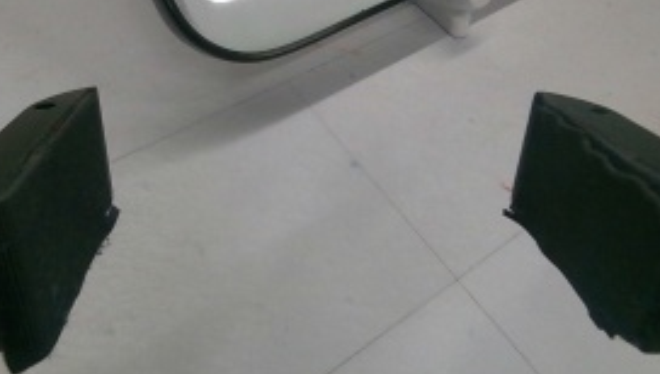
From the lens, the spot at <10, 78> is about 179 mm away.
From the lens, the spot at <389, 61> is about 211 mm away.
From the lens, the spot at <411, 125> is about 196 mm away.
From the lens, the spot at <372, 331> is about 155 mm away.
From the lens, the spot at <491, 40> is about 226 mm away.
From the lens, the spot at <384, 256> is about 168 mm away.
